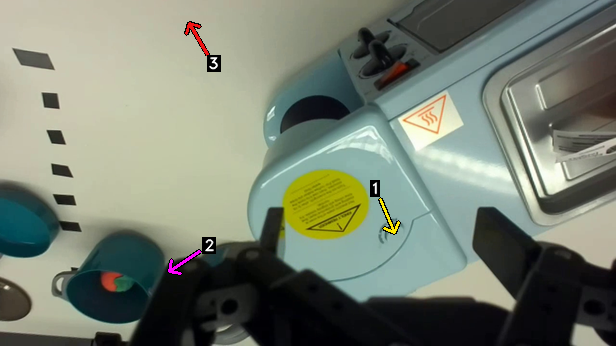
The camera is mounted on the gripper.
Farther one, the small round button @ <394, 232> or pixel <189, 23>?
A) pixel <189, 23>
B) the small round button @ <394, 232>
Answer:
A
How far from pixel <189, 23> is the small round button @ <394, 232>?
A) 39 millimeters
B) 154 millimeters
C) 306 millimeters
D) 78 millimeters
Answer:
C
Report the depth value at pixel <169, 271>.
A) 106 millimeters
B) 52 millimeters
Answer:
A
